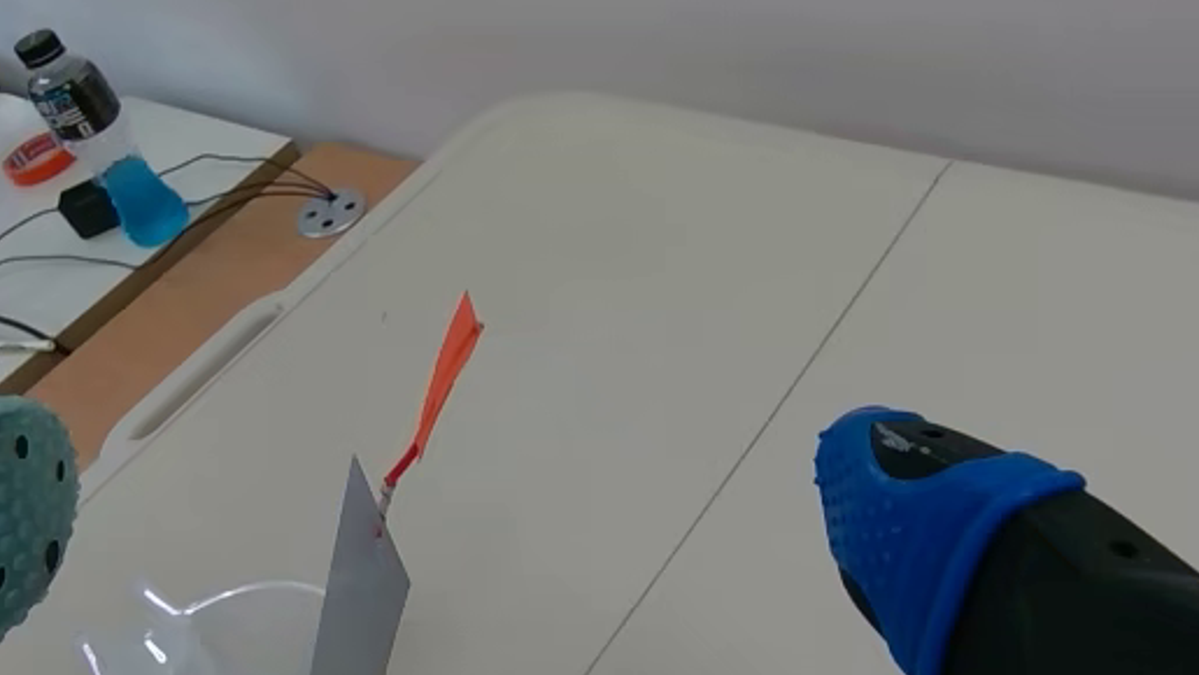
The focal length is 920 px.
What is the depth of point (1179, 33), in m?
0.456
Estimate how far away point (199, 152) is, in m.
1.093
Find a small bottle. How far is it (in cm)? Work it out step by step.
Position in the image: (68, 89)
Edges: (30, 36), (172, 238)
Size in the image = √((172 − 30)² + (238 − 36)²) = 247 px
True size ≈ 23.1 cm
Distance from the camera = focal length × true size ÷ size in the image = 920 × 23.1 ÷ 247 = 86.0 cm
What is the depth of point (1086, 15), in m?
0.476
